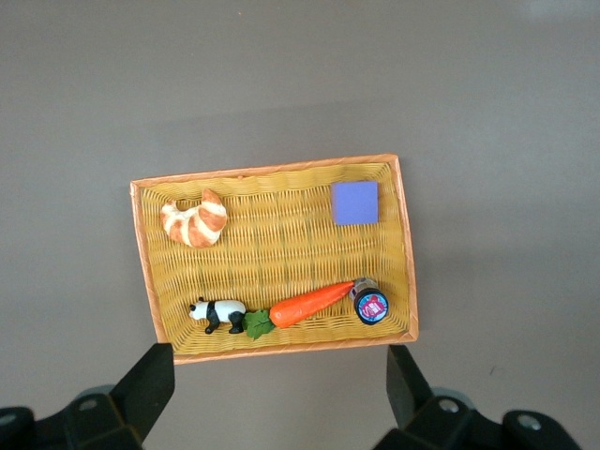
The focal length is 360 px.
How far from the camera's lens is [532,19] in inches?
22.35

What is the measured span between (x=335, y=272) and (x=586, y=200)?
0.432 metres

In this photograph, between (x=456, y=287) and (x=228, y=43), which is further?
(x=456, y=287)

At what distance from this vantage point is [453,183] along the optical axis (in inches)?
23.25

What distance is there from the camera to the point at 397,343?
558 millimetres

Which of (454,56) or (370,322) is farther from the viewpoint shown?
(454,56)

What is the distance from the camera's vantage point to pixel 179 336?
57.3 centimetres

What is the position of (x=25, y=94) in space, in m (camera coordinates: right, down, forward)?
(-0.441, -0.215, 0.574)

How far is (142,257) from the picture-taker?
0.534 m

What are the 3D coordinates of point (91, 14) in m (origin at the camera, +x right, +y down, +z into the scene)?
(-0.331, -0.336, 0.564)

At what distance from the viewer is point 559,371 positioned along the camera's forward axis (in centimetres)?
62.0

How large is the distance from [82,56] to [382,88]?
478 millimetres

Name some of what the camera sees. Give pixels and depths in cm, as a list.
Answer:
- orange-yellow woven tray (282, 244): 59.3 cm

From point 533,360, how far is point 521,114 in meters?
0.414

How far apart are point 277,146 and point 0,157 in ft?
1.473

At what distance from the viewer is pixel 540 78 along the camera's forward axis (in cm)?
57.6

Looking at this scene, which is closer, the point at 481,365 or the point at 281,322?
the point at 281,322

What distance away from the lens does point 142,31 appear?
1.857 ft
